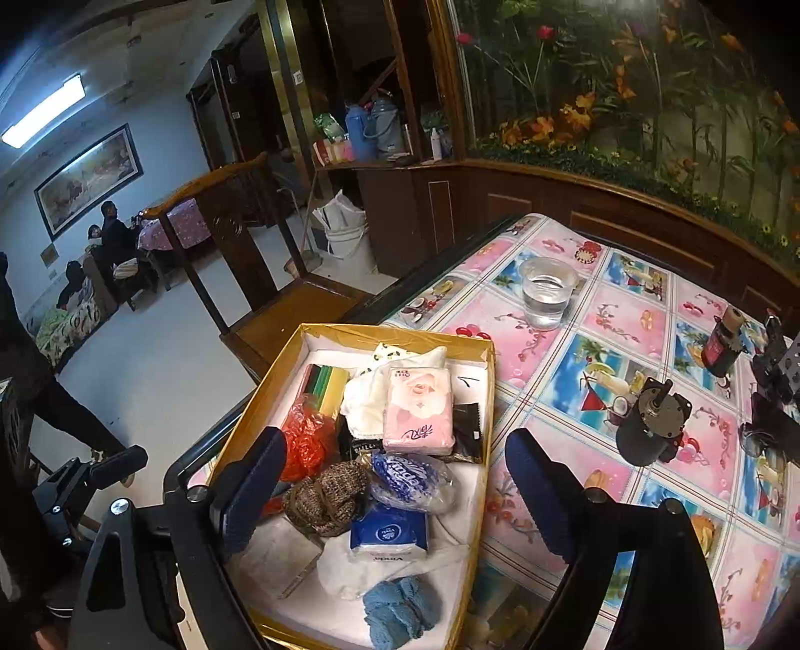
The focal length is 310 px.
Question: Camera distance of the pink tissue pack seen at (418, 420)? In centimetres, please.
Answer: 24.0 centimetres.

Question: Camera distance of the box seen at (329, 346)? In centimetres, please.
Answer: 37.8 centimetres.

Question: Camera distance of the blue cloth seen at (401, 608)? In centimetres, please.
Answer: 14.8 centimetres.

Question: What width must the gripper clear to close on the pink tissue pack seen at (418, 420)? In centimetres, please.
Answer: 5.4 centimetres.

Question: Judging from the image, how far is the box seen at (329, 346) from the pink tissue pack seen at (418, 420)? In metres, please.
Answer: 0.181 metres.

